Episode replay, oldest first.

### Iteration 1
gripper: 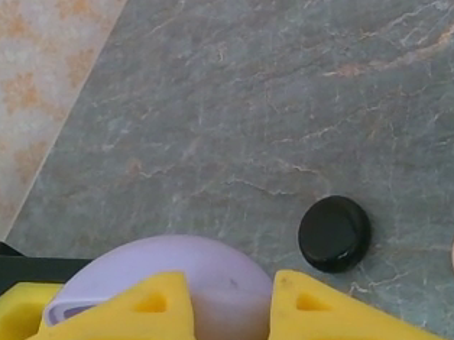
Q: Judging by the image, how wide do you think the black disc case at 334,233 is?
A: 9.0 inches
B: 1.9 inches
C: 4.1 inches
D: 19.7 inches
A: B

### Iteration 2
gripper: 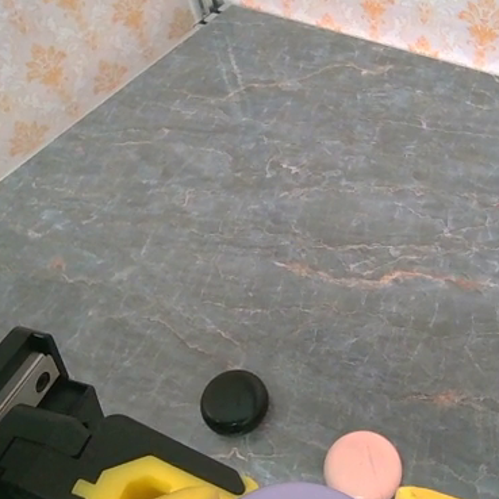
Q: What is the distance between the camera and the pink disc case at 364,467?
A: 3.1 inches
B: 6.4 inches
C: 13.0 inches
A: C
